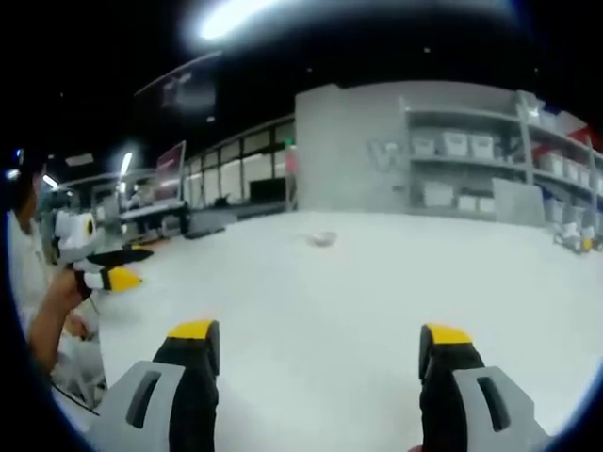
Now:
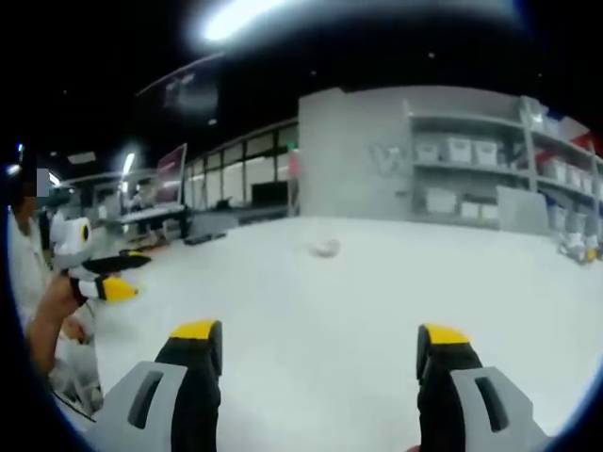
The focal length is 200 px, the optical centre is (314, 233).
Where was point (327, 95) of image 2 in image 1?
[323, 91]
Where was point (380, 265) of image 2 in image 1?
[375, 253]
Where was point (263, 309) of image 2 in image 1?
[262, 293]
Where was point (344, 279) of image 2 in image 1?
[340, 265]
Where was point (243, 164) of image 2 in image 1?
[241, 161]
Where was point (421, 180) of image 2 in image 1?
[418, 174]
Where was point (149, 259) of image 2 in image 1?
[151, 252]
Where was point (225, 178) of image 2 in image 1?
[223, 176]
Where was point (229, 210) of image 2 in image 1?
[227, 207]
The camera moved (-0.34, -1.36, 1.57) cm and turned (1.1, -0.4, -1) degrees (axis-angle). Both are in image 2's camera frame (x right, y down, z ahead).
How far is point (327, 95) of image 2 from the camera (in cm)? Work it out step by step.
Same point in image 1: (323, 91)
Lens distortion: too large to triangulate
Depth by eye ~ 302.7 cm
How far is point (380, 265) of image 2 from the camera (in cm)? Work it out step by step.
Same point in image 1: (375, 253)
Lens distortion: small
With the camera's turn undone = (375, 253) rotated by (-1.1, 0.4, 1) degrees = (376, 258)
Shift in y = 258 - 265 = -7 px, too small to triangulate
Depth by eye ~ 40.0 cm
